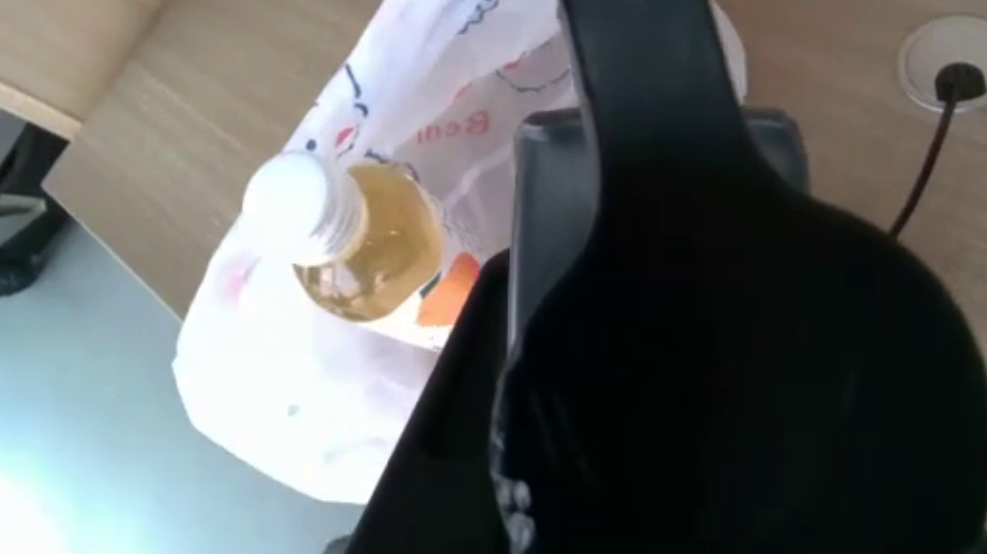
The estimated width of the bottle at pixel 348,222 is 7 centimetres.
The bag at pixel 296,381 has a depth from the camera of 31 centimetres.
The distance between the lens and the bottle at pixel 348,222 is 22 centimetres.
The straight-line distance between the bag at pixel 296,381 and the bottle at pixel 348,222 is 12 centimetres.
